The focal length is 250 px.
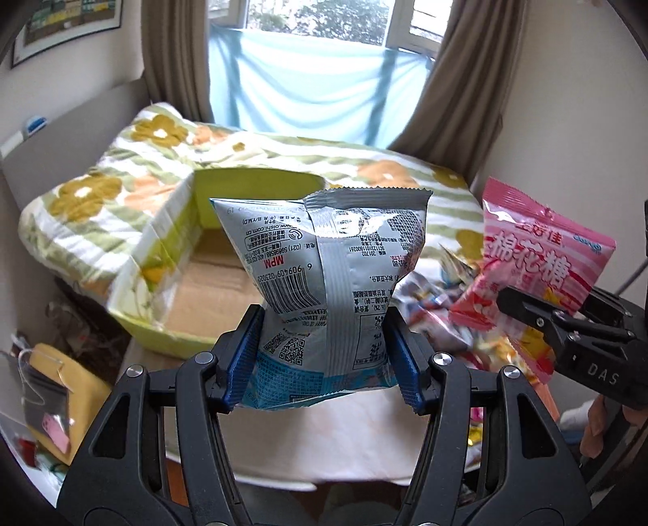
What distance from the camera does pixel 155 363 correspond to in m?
0.27

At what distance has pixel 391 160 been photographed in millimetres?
1238

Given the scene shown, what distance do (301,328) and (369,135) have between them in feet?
5.12

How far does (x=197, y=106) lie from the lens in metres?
1.23

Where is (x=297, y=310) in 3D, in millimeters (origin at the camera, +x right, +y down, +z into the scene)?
(-11, 25, 98)

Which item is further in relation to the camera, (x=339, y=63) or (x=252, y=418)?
(x=339, y=63)

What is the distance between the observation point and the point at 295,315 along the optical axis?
99 millimetres

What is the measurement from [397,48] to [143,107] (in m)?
1.57

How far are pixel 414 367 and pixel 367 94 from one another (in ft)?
5.08

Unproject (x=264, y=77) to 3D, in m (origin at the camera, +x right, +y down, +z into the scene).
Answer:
(-0.356, -1.027, 1.216)

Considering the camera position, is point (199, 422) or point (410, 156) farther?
point (410, 156)

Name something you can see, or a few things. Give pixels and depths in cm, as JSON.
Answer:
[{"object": "counter", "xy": [336, 437], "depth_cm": 23.5}, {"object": "silver-blue snack bag", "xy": [324, 279], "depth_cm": 9.2}, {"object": "green box", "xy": [162, 336], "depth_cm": 21.6}]

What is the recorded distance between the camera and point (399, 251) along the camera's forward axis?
9.7 cm

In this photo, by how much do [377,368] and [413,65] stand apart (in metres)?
1.64

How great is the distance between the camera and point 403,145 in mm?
1380

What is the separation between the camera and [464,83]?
104.6 cm

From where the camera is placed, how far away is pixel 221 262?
16.80 inches

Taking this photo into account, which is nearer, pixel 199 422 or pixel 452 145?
pixel 199 422
